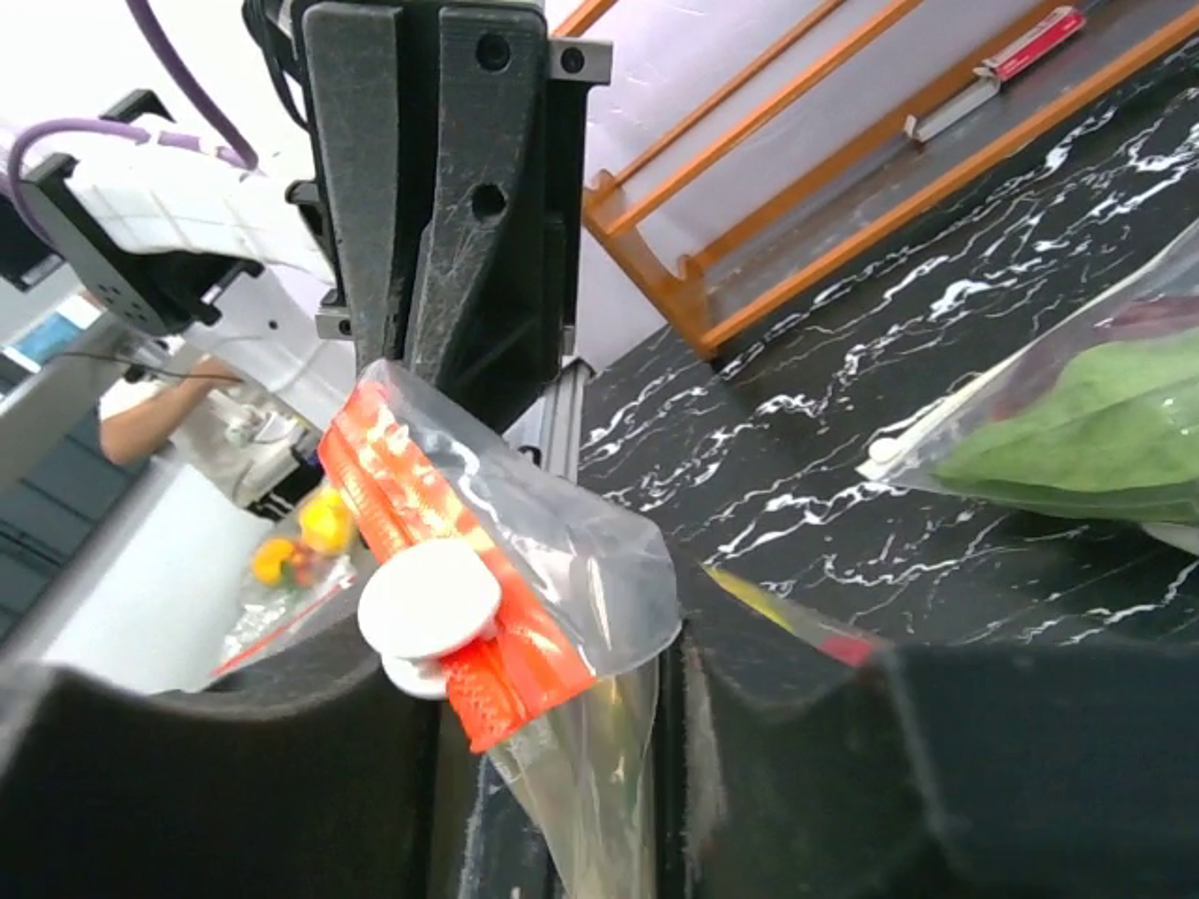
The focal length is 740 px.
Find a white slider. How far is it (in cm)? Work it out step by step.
Position in the image: (431, 598)
Opposite edges: (383, 660), (481, 562)
Apparent size = √((481 − 383)² + (660 − 562)²) = 139 px
Actual size ≈ 1.7 cm
Depth = focal length × actual size ÷ apparent size = 740 × 1.7 ÷ 139 = 9.1 cm
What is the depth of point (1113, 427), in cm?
27.8
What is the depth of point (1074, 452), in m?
0.293
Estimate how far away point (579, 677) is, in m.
0.090
